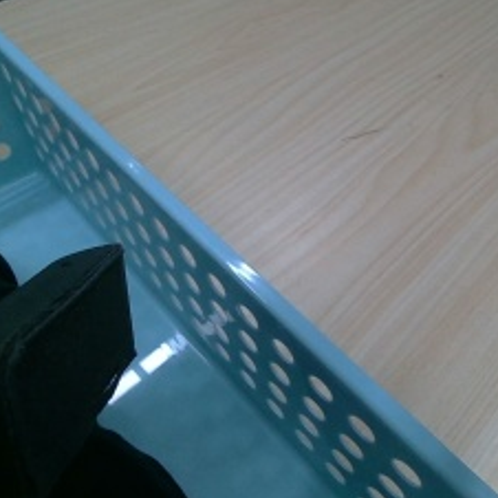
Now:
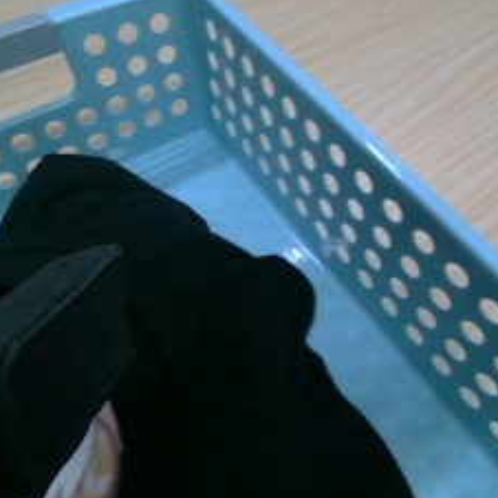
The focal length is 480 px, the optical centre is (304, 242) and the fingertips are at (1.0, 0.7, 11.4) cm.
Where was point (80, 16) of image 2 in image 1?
out of view
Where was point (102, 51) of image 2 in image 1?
out of view
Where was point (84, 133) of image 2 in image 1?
out of view
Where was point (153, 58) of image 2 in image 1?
out of view
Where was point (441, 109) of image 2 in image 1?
[283, 128]
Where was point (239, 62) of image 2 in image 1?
[33, 105]
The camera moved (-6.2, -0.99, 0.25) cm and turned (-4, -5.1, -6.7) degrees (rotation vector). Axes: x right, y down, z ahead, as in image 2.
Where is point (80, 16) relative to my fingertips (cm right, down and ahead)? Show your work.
Match in image 1: out of view, so can't triangulate
Estimated depth ≈ 19.5 cm
Right of the camera ≈ -9.2 cm
Down from the camera ≈ -9.3 cm
Offset = (right, down, depth) − fingertips = (-9.2, -9.3, 19.5) − (1.0, 0.7, 11.4) = (-10.2, -10.0, 8.1) cm
Between the fingers? no
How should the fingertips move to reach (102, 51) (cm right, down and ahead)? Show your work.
Match in image 1: out of view, so can't triangulate
Estimated depth ≈ 21.0 cm
Right of the camera = (x − centre x) × depth / focal length = (102 − 304) × 21.0 / 480 = -8.8 cm
Down from the camera = (y − centre y) × depth / focal length = (51 − 242) × 21.0 / 480 = -8.4 cm
Offset = (right, down, depth) − fingertips = (-8.8, -8.4, 21.0) − (1.0, 0.7, 11.4) = (-9.8, -9.1, 9.6) cm
Between the fingers? no
